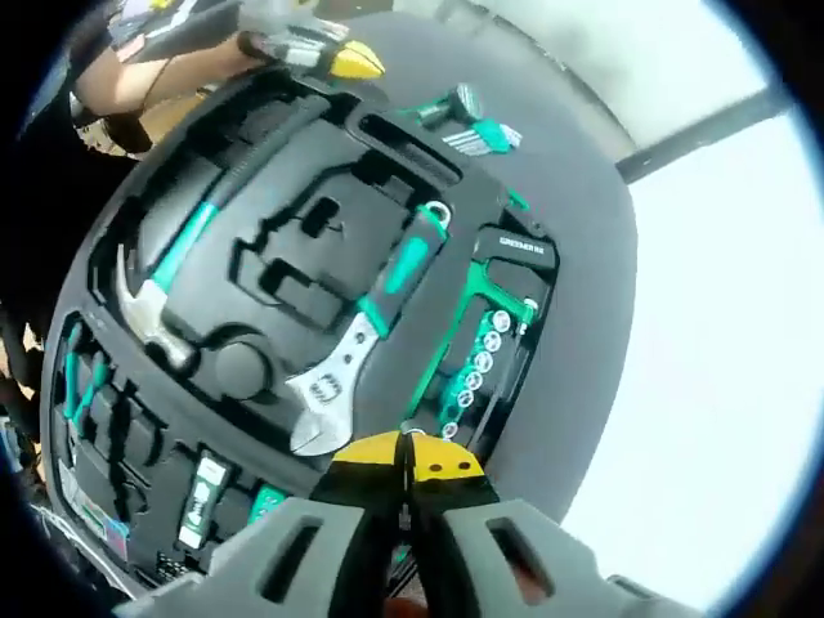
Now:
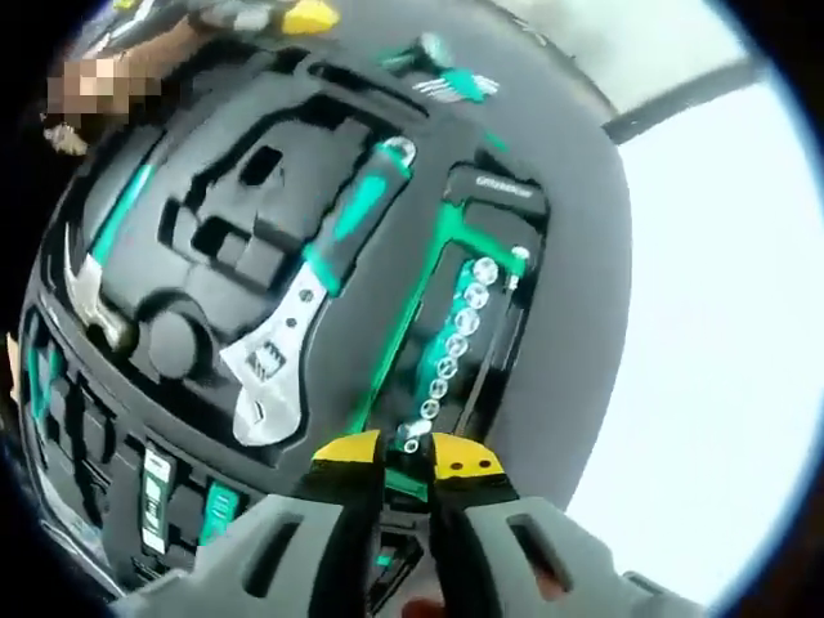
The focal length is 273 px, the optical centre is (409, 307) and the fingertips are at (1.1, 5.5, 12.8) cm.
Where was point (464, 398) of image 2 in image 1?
[476, 422]
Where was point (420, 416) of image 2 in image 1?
[442, 435]
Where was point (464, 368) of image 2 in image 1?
[478, 399]
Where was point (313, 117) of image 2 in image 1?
[364, 173]
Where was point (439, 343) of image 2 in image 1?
[460, 378]
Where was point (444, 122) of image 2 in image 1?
[476, 184]
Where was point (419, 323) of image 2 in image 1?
[446, 362]
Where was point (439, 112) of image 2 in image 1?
[471, 172]
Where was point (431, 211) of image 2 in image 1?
[462, 269]
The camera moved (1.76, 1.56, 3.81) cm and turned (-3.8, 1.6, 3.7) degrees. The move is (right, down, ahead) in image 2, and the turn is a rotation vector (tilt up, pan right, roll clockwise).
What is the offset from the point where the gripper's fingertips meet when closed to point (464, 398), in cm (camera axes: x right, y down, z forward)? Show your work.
Same point in image 1: (476, 422)
Lens distortion: too large to triangulate
Estimated depth ≈ 15.9 cm
Right of the camera ≈ 3.4 cm
Down from the camera ≈ 5.6 cm
Offset = (right, down, depth) - fingertips = (3.4, 5.6, 15.9) - (1.1, 5.5, 12.8) = (2.3, 0.1, 3.1) cm
If I closed now, would that point be between the fingertips? no
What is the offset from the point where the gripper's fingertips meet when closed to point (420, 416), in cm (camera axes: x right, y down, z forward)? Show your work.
Same point in image 1: (442, 435)
Lens distortion: too large to triangulate
Estimated depth ≈ 14.5 cm
Right of the camera ≈ 0.6 cm
Down from the camera ≈ 6.2 cm
Offset = (right, down, depth) - fingertips = (0.6, 6.2, 14.5) - (1.1, 5.5, 12.8) = (-0.5, 0.7, 1.7) cm
If I closed now, would that point be between the fingertips? no
